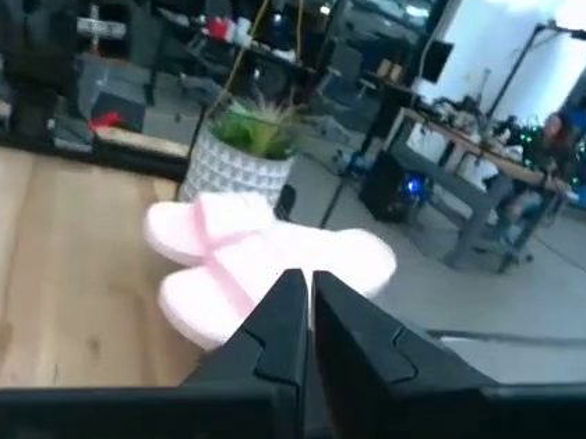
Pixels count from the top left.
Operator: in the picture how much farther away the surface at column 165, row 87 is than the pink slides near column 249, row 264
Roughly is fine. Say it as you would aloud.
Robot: four hundred fifty-two centimetres
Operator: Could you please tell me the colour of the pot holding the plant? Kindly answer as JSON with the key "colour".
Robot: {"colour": "white"}
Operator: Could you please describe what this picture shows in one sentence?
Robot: A pair of pale pink slides sits at the edge of a wooden surface in front of a dark gripper, with a potted plant and a blurry, cluttered workspace behind, where a person sits at the right.
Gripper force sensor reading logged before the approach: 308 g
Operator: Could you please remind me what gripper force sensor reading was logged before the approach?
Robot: The gripper force sensor reading logged before the approach was 308 g.
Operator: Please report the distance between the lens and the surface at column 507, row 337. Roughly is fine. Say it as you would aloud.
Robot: two hundred seventy-five centimetres
